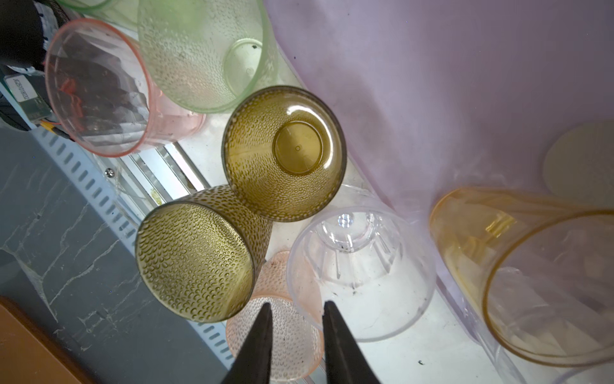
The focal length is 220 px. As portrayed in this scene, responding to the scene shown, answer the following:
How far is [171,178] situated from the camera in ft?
0.732

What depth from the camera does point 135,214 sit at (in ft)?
0.776

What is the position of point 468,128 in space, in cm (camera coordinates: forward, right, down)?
(17.3, 14.0, -4.7)

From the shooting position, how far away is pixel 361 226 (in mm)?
205

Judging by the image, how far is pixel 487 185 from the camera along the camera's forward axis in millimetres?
181

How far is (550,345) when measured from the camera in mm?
123

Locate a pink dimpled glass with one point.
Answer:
[285, 332]

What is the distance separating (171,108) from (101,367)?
383 mm

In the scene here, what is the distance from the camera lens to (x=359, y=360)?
0.204 feet

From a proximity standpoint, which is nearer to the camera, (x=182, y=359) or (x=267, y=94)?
(x=267, y=94)

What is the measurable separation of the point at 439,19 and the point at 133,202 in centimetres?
31.9

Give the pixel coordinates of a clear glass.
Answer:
(362, 276)

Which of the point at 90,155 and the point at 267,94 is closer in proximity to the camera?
the point at 267,94

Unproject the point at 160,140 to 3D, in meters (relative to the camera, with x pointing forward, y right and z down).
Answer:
(0.151, -0.095, -0.034)

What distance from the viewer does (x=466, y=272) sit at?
0.126 m

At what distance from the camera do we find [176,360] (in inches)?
11.15

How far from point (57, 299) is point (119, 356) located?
10.9cm

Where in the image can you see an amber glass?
(531, 272)

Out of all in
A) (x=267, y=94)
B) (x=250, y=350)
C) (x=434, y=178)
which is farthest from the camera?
(x=434, y=178)

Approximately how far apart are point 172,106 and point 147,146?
3.1 cm
